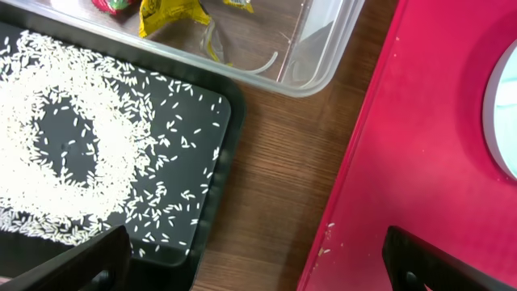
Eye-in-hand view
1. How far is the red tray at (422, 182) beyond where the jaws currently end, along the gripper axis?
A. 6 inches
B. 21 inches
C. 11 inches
A.
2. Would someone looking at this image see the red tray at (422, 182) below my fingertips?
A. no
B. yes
A.
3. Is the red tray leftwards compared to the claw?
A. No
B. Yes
A.
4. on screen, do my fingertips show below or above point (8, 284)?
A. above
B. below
A.
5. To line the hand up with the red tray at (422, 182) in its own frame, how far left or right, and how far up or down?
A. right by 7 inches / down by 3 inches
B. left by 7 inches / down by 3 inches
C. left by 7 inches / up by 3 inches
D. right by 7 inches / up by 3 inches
A.
